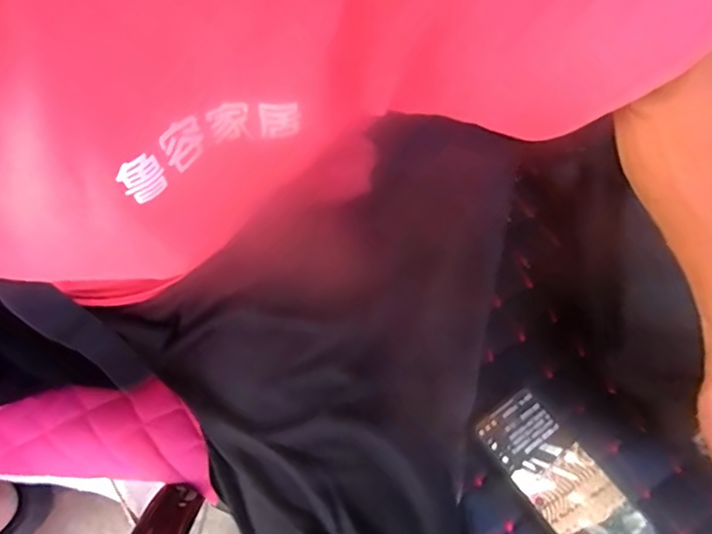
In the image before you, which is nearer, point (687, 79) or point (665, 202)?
point (687, 79)

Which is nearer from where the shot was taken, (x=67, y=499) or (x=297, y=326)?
(x=297, y=326)

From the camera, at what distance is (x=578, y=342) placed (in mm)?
561

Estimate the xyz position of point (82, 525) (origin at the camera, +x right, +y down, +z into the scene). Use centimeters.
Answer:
(-37.0, 34.9, 75.1)

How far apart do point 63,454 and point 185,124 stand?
1.226ft

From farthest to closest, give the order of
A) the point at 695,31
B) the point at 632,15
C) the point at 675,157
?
the point at 675,157 → the point at 695,31 → the point at 632,15

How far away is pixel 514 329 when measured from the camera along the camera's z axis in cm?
56.5

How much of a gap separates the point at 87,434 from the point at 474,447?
13.08 inches

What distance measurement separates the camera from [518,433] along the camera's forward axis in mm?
496

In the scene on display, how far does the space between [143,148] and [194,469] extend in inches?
13.13

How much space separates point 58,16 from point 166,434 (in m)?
0.386

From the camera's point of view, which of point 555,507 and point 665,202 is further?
point 555,507

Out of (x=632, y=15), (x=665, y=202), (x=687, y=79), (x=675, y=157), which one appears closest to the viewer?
(x=632, y=15)

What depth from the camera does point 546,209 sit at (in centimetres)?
62.0

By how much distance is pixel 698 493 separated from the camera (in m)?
0.487

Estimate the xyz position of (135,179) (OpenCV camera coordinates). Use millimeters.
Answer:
(-89, -35, 230)

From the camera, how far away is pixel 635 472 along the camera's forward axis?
49.9 cm

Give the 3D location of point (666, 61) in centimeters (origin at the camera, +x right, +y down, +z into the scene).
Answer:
(14.4, -9.5, 26.8)

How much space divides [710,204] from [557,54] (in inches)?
6.66

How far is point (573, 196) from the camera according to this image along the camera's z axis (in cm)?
61.7

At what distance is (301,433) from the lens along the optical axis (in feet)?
1.065

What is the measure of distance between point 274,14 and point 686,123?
0.243 meters

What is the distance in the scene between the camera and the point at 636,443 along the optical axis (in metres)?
0.514
